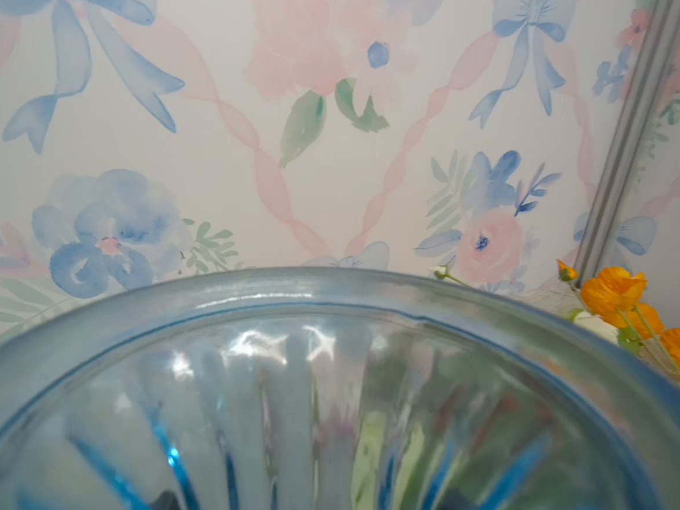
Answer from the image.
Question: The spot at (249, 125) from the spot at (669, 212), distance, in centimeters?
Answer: I'd say 68.1cm.

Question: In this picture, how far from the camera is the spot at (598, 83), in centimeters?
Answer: It's roughly 68.1cm from the lens.

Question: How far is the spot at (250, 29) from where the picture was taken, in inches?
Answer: I'd estimate 17.0in.

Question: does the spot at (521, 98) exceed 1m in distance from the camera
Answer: no

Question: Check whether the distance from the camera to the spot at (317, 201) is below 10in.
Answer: no

